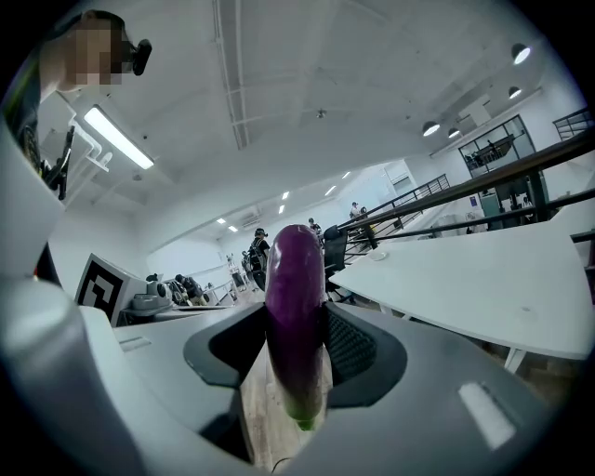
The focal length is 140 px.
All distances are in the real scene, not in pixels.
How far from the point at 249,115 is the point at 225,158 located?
40.01 inches

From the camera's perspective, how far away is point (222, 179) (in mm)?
2550

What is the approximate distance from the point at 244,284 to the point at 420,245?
5759 millimetres

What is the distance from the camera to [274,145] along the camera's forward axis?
279.7 cm

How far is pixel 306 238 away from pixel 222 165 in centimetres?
325.9

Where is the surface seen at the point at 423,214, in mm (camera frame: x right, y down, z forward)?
(4311, -739, 3851)

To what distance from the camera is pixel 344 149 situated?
3211mm

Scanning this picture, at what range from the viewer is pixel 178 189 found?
7.612 feet

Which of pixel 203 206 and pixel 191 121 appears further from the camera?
pixel 203 206

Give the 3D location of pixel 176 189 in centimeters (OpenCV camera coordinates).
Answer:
(-252.5, -96.9, 230.3)

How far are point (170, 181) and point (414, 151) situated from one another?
7438 millimetres

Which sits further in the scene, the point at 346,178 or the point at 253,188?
the point at 346,178

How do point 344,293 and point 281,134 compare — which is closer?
point 344,293

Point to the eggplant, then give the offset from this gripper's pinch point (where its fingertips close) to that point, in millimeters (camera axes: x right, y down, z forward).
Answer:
[296,308], offset (6, -2, -13)

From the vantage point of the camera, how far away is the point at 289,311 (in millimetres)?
92

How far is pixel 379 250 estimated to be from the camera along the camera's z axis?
3.342 ft

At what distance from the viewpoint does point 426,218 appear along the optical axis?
11.960ft

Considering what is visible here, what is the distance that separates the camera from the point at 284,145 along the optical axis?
9.358 feet
